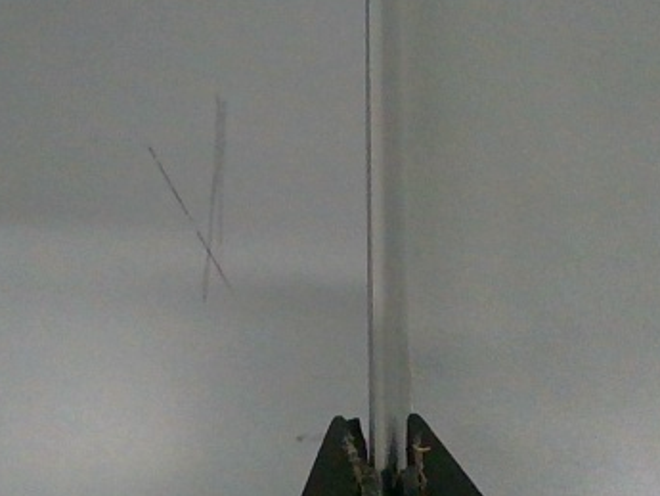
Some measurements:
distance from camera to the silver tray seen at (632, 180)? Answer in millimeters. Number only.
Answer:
129
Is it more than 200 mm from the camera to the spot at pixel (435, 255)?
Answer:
no
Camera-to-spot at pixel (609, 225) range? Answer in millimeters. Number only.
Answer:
124
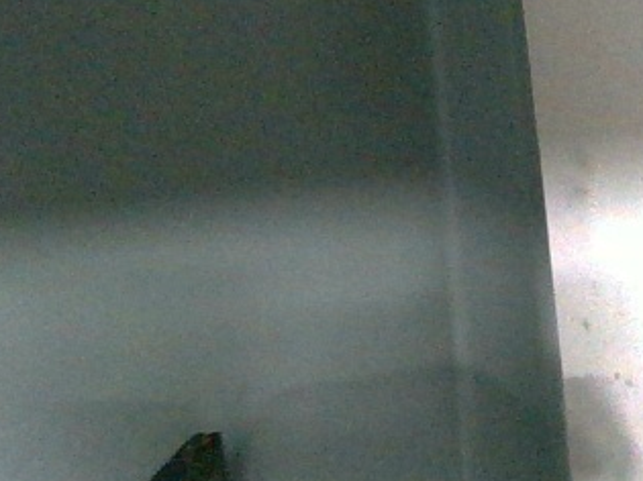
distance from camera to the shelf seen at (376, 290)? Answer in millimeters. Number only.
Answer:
107
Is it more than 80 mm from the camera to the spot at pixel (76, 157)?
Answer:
yes
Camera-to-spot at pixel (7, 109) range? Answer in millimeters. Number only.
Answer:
117
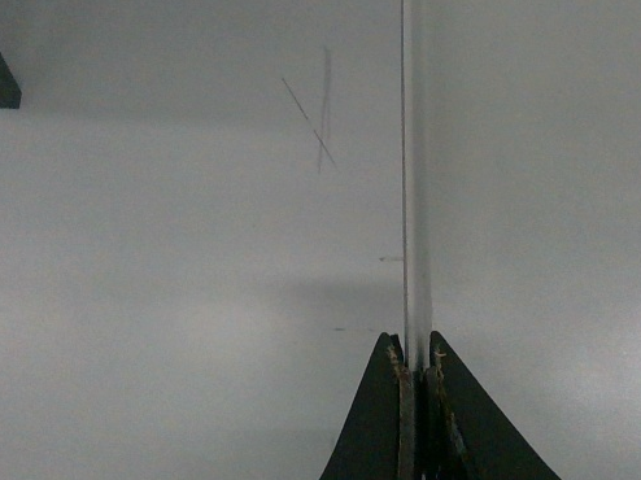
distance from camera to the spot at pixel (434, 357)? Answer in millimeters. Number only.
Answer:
87
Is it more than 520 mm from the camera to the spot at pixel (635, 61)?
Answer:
no
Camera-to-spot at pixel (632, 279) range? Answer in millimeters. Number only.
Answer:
224
